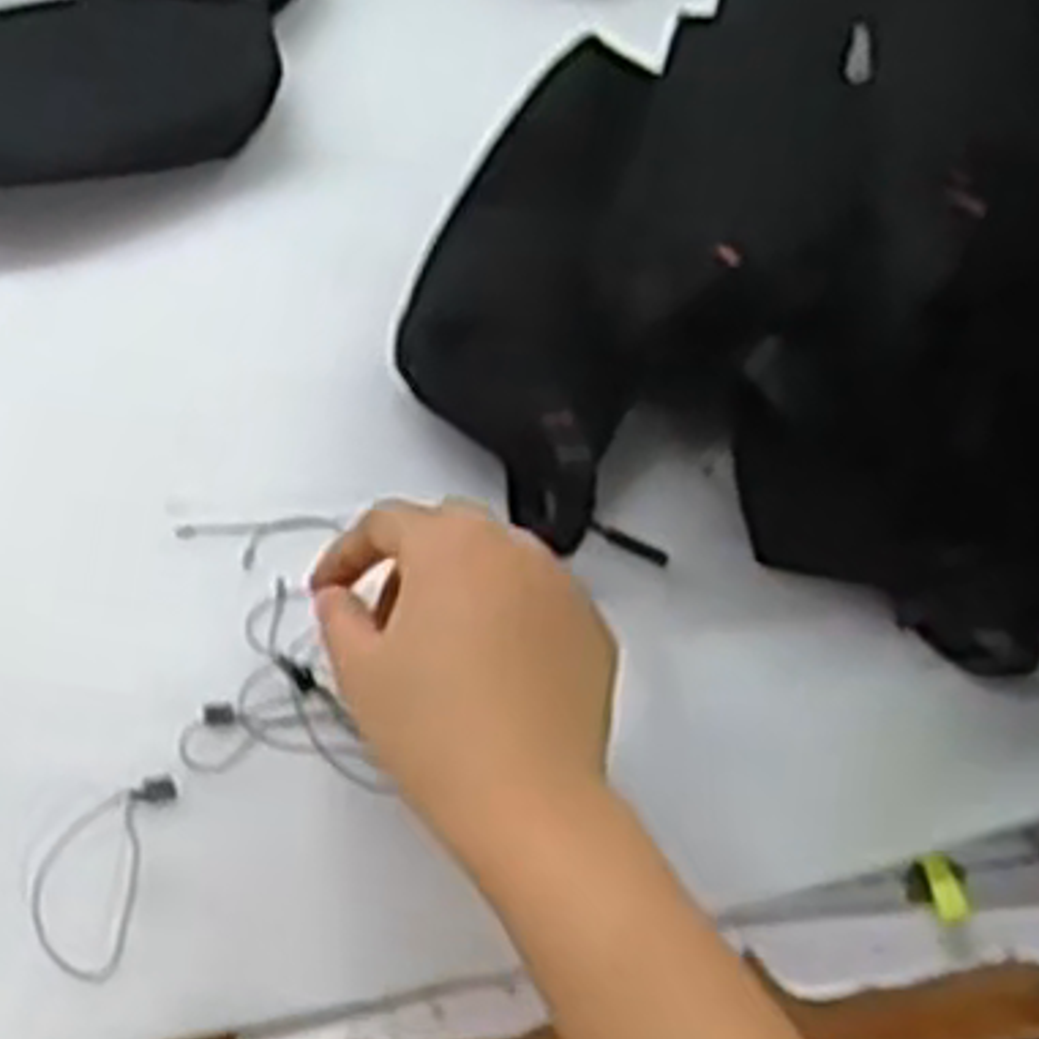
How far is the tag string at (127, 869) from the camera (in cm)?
57.7
